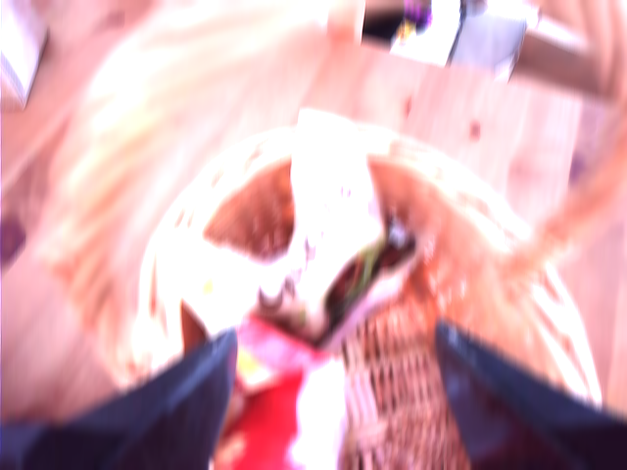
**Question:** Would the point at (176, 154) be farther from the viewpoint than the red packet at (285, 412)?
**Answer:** yes

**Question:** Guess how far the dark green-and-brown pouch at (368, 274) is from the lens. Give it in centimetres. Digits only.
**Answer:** 24.0

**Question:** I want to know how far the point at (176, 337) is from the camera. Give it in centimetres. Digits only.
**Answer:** 18.3

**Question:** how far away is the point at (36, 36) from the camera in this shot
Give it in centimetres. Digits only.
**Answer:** 41.9

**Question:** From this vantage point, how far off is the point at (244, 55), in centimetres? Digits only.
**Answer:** 42.2

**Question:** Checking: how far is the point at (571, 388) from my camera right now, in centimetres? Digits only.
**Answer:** 17.2

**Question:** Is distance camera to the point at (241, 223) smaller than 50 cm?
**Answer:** yes

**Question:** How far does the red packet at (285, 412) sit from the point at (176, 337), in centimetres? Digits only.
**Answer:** 5.4

